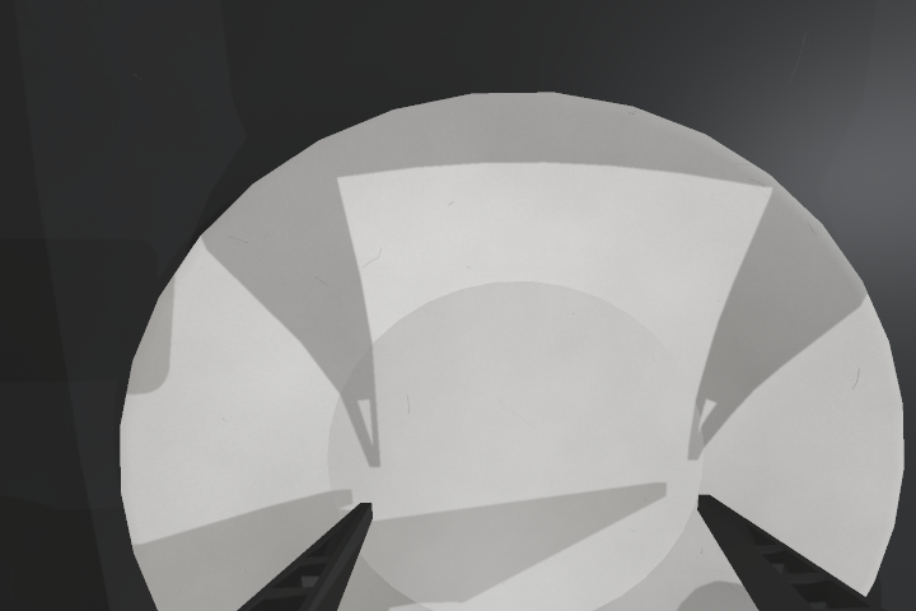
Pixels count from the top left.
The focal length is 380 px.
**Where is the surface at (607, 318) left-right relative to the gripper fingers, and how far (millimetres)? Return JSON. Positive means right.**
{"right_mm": 23}

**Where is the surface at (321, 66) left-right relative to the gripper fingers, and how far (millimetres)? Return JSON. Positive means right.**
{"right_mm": -63}

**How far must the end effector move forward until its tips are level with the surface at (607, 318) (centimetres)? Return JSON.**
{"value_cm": 1.1}

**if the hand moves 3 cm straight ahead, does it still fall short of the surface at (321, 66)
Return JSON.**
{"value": false}

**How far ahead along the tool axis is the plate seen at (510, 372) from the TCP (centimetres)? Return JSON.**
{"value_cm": 1.0}

